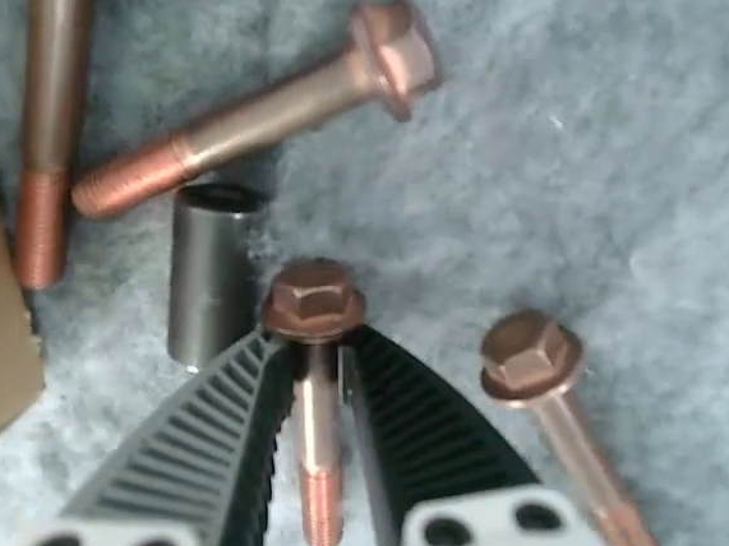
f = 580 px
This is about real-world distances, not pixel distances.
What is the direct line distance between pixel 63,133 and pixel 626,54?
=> Approximately 0.104 m
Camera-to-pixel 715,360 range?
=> Approximately 0.121 m
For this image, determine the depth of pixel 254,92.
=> Approximately 0.104 m
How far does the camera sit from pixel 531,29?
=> Approximately 0.100 m
